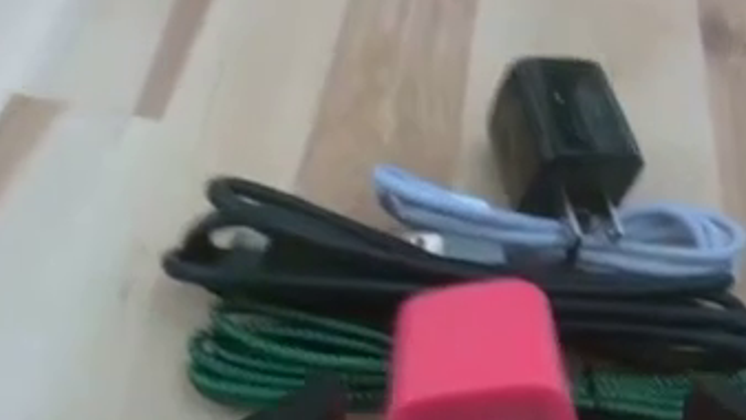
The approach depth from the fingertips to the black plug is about 99 millimetres.
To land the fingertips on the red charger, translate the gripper 6 millimetres to the left, 8 millimetres down and 11 millimetres forward.
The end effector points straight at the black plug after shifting 20 millimetres to the right and 23 millimetres up.
